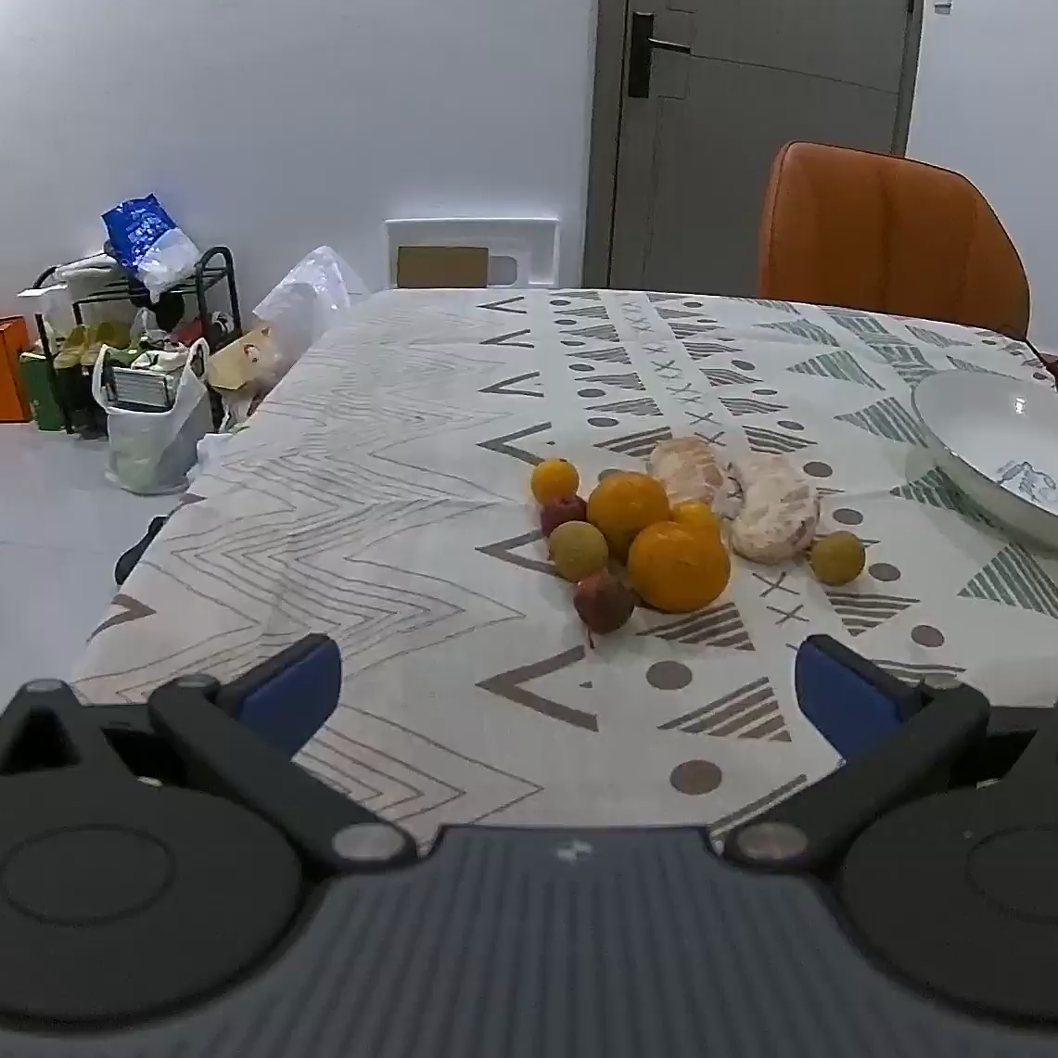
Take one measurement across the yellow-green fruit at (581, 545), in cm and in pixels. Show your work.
True span ≈ 2.5 cm
Endpoints: (552, 561), (603, 535)
Span in pixels = √((603 − 552)² + (561 − 535)²) = 57 px
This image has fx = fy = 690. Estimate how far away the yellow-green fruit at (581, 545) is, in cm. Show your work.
Depth = focal length × true span ÷ span in pixels = 690 × 2.5 ÷ 57 = 30.3 cm
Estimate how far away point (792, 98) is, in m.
1.56
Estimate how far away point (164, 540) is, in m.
0.30
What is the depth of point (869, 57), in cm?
149.3
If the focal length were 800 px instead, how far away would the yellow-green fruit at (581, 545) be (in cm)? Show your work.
Depth = focal length × true span ÷ span in pixels = 800 × 2.5 ÷ 57 = 35.1 cm
